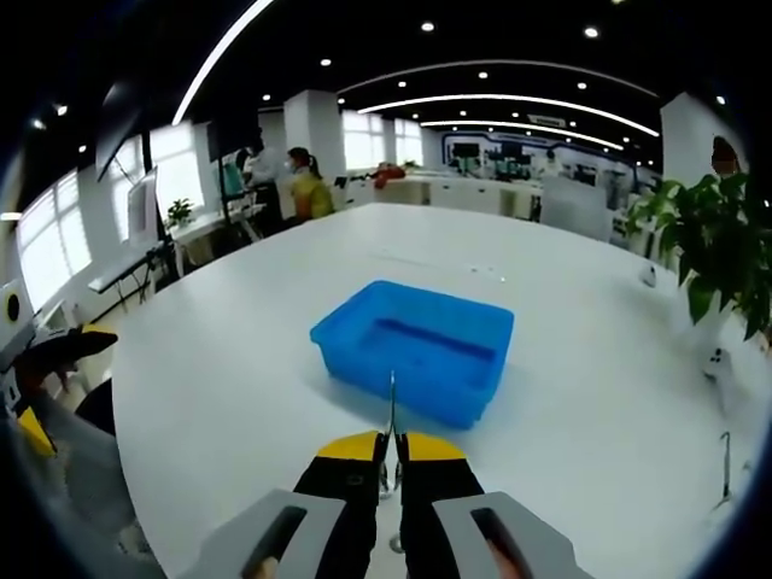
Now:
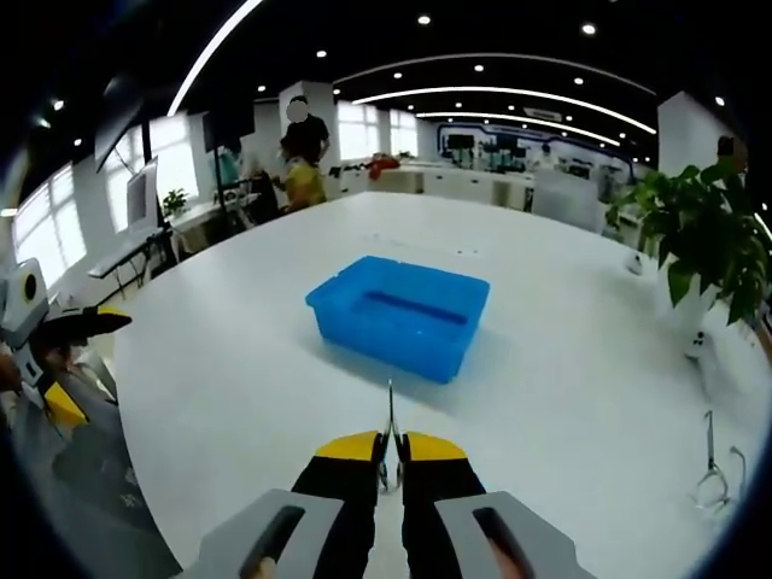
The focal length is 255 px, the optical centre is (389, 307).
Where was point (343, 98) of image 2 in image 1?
[348, 107]
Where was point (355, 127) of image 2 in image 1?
[360, 136]
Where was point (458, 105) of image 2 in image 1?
[463, 113]
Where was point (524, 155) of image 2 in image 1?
[528, 162]
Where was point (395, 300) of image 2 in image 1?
[409, 330]
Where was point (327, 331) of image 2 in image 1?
[335, 369]
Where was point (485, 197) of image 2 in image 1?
[492, 206]
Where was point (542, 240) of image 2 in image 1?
[557, 254]
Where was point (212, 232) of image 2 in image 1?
[218, 243]
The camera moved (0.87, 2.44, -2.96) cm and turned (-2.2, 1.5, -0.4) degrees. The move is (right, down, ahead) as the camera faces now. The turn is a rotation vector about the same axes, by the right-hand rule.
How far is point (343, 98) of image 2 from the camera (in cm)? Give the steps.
Match in image 1: (348, 107)
Lens distortion: too large to triangulate
Depth by eye ≈ 416.1 cm
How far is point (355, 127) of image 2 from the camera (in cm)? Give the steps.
Match in image 1: (360, 136)
Lens distortion: too large to triangulate
Depth by eye ≈ 465.4 cm
